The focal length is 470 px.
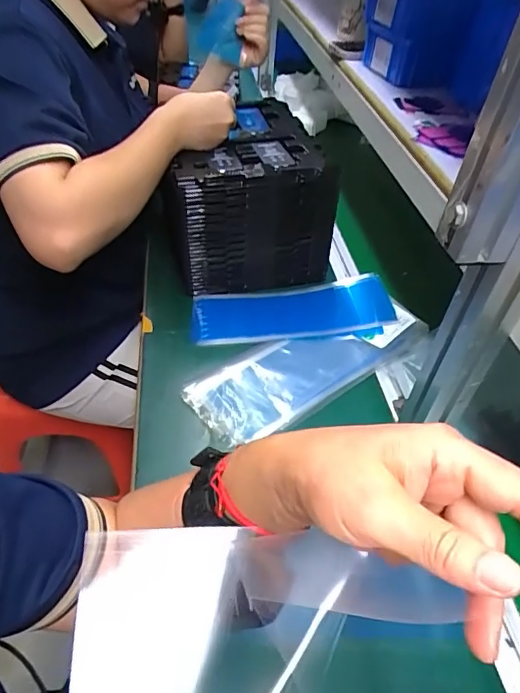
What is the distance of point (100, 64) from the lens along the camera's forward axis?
612mm

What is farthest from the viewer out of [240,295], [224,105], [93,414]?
[93,414]

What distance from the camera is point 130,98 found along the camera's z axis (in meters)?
0.723

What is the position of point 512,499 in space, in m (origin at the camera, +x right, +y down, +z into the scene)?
(0.104, 0.063, 0.193)

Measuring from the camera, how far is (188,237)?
0.615m

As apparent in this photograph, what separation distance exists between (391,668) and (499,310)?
310mm

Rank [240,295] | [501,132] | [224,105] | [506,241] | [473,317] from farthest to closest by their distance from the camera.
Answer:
[240,295], [224,105], [473,317], [506,241], [501,132]

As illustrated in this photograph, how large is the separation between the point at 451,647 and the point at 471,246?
326mm

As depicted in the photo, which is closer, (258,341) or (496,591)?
(496,591)

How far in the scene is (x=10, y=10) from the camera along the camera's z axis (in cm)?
48.7

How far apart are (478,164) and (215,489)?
0.268 metres

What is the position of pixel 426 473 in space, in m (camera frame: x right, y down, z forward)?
(0.071, 0.055, 0.200)

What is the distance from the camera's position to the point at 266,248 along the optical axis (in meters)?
0.662

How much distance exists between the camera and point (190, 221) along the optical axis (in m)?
0.595

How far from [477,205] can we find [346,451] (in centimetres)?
20.7

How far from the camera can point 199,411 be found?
1.779 ft

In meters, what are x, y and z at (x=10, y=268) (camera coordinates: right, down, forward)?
(-0.390, -0.121, 0.729)

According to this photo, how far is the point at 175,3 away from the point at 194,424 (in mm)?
1175

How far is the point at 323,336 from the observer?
62.1 centimetres

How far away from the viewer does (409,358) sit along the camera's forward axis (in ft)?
1.902

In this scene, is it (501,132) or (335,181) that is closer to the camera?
(501,132)

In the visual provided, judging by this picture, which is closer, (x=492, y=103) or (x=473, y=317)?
(x=492, y=103)
